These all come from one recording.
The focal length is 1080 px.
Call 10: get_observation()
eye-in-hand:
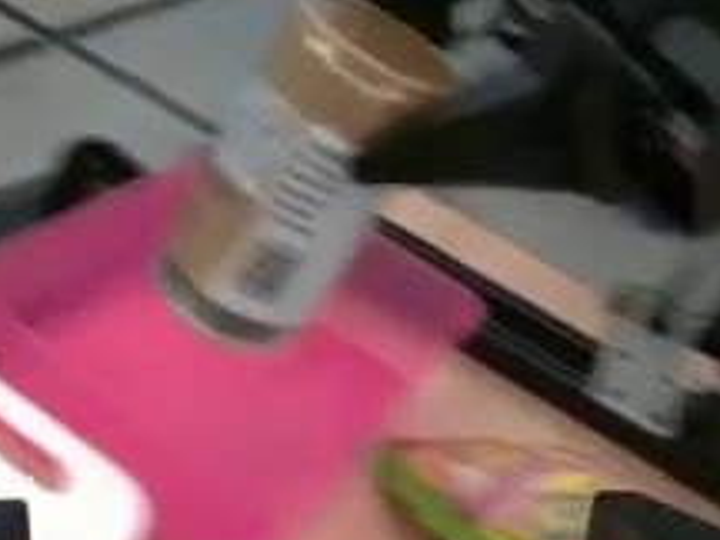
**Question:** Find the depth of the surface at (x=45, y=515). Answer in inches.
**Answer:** 16.0 inches

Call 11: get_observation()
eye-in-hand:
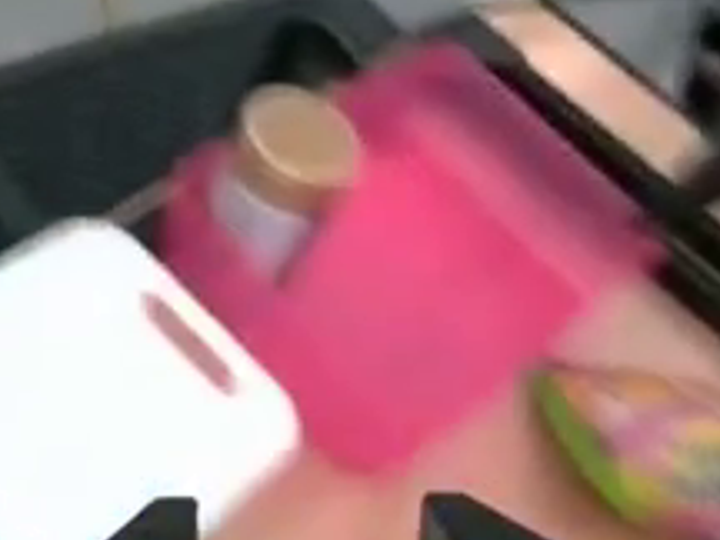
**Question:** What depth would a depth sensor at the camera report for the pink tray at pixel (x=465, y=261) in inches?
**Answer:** 27.0 inches

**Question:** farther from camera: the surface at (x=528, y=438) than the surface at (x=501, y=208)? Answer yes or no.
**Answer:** no

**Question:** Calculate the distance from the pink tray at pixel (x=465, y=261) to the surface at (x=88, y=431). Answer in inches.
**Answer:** 11.8 inches

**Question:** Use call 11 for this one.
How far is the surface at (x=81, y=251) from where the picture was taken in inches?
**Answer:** 18.7 inches

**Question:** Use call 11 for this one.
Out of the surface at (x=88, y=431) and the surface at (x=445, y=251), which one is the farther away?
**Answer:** the surface at (x=445, y=251)

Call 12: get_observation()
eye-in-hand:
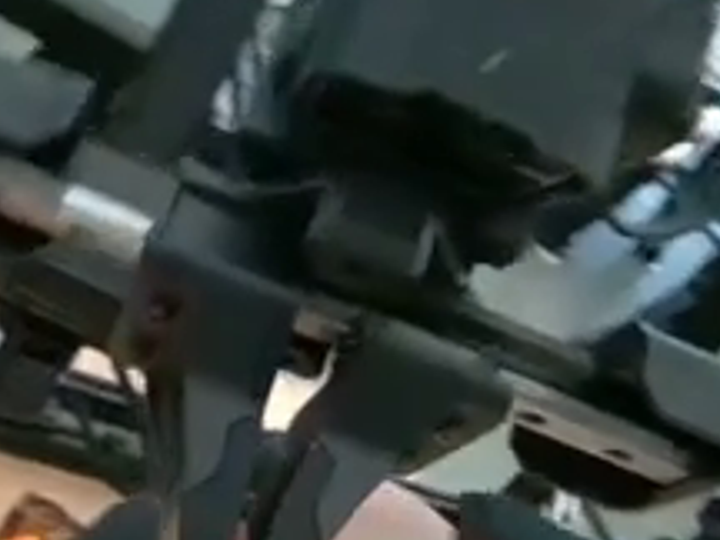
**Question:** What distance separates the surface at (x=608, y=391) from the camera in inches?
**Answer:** 8.9 inches

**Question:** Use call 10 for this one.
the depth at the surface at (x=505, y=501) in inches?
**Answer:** 21.2 inches

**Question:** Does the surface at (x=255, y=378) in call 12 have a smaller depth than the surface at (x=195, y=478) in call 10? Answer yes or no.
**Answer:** yes

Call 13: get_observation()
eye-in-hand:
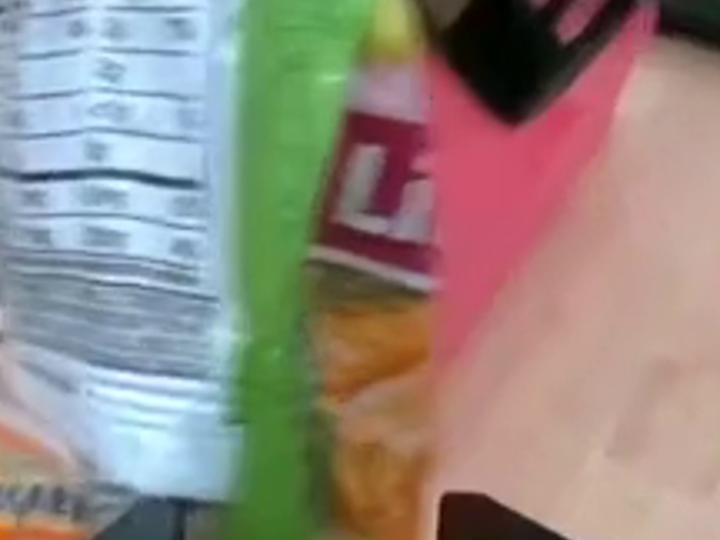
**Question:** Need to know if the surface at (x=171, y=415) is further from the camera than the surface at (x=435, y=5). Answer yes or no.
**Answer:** no

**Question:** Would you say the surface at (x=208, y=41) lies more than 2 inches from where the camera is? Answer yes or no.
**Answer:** yes

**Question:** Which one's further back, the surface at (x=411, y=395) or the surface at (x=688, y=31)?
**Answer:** the surface at (x=688, y=31)

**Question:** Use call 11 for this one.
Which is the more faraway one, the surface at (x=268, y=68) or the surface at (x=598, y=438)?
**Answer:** the surface at (x=268, y=68)

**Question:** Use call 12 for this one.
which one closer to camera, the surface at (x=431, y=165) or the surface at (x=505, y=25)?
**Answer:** the surface at (x=505, y=25)

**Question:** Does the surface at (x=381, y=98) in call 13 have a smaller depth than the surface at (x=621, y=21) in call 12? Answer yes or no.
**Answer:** yes

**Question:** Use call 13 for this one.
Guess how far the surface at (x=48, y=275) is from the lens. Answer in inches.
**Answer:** 4.4 inches

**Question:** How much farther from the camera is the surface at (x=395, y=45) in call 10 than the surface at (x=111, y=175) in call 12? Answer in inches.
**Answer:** 5.7 inches

